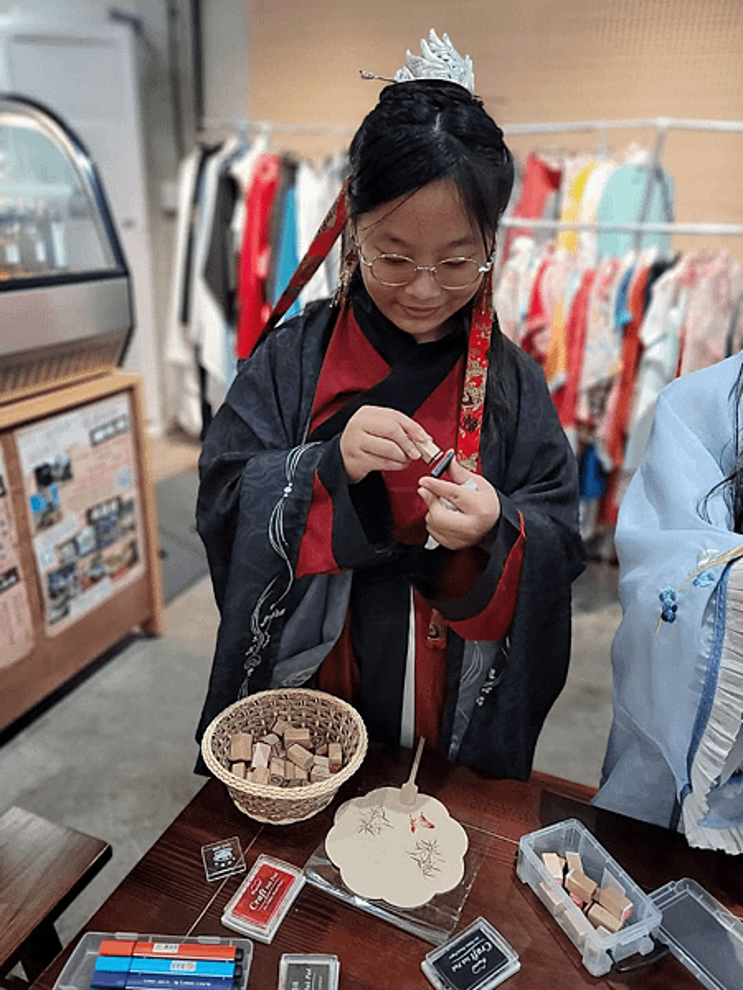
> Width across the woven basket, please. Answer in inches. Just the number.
5.9
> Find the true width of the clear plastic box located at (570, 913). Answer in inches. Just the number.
2.8
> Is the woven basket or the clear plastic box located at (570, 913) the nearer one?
clear plastic box
